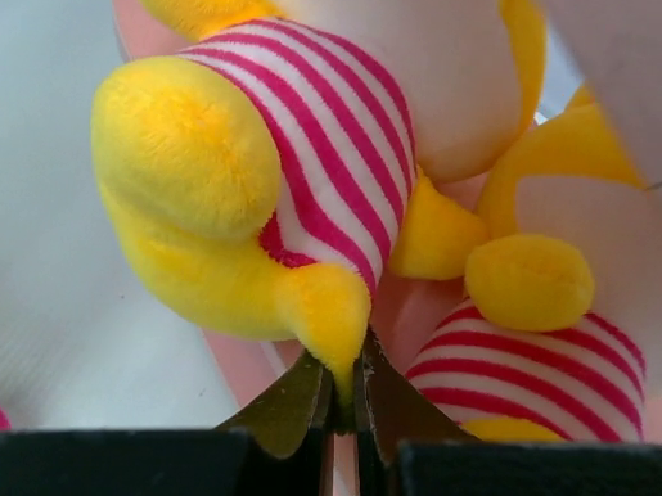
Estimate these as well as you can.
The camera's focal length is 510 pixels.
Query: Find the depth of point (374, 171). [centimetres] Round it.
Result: 14 centimetres
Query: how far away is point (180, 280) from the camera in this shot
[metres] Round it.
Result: 0.13 metres
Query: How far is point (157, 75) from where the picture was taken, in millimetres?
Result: 114 millimetres
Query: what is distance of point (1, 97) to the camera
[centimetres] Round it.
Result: 37 centimetres
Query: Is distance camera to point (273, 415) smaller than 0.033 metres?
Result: No
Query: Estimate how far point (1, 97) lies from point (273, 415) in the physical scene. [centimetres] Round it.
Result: 39 centimetres
